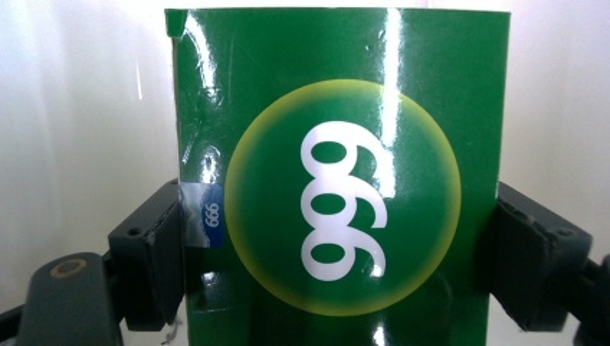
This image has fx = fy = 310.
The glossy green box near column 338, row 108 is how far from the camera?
It's roughly 0.069 m from the lens.
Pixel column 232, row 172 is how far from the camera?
It's roughly 0.071 m from the lens.
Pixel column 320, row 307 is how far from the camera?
It's roughly 0.075 m from the lens.
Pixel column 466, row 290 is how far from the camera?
It's roughly 0.076 m from the lens.
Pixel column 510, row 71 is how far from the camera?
It's roughly 0.200 m from the lens.
